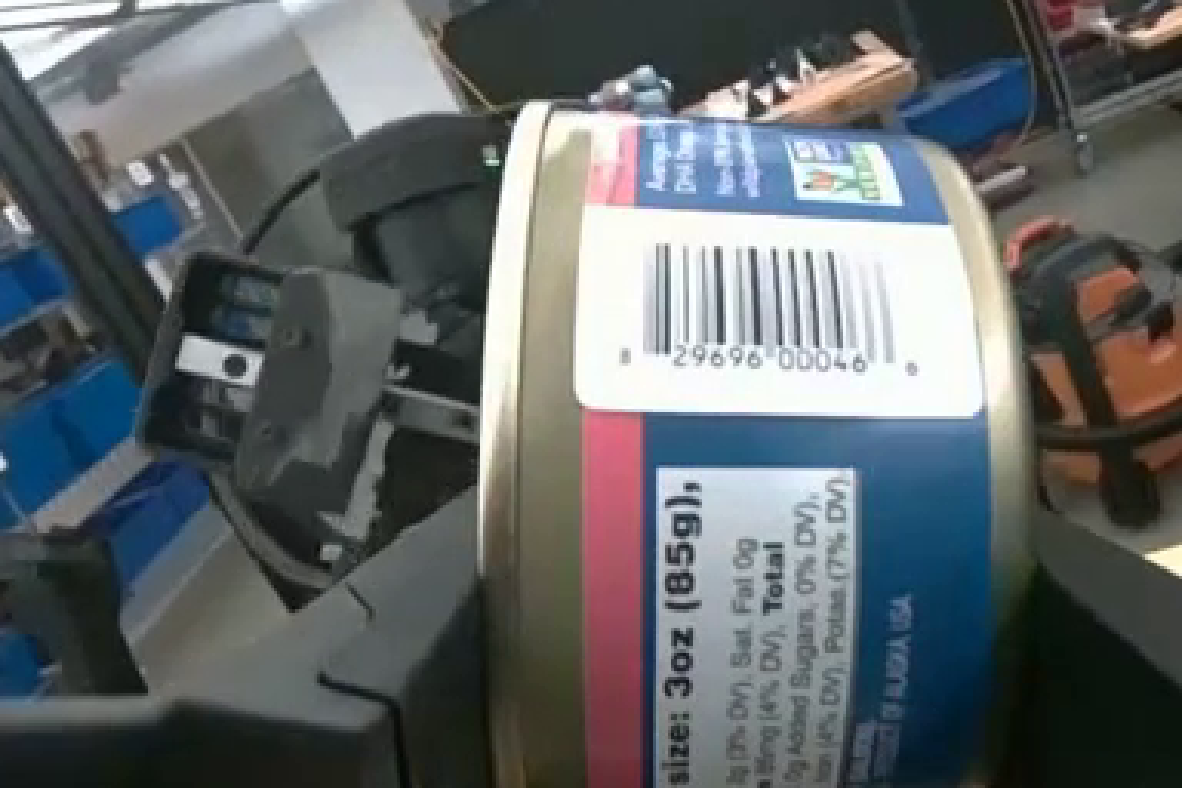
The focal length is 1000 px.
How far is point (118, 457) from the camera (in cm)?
371.9
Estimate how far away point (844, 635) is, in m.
0.080
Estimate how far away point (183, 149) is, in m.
4.993
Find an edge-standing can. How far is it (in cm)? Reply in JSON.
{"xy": [758, 432], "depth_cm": 8.0}
